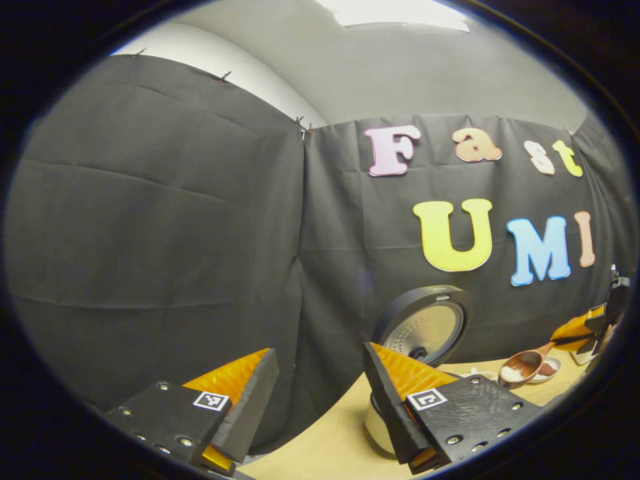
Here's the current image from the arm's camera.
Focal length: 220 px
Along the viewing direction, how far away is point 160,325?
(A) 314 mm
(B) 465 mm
(B) 465 mm
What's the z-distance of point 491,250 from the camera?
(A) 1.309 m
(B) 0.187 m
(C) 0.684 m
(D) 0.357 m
(C) 0.684 m
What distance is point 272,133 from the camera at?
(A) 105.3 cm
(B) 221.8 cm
(A) 105.3 cm
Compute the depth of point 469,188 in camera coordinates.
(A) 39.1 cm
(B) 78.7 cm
(B) 78.7 cm
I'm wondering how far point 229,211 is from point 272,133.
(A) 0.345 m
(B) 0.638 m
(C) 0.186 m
(B) 0.638 m
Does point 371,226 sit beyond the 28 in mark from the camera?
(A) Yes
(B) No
(A) Yes
